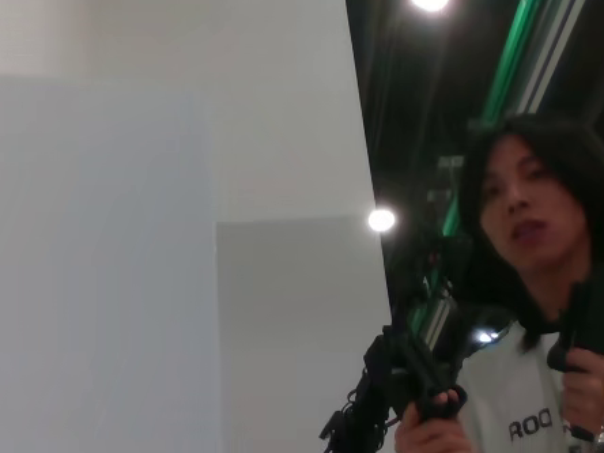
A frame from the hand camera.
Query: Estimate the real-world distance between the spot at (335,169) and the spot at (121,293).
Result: The distance is about 139 cm.
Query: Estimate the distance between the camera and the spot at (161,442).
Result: Approximately 81 cm.
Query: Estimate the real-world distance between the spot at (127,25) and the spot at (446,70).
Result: I'd say 244 cm.
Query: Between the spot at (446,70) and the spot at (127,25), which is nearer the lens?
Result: The spot at (127,25) is closest.
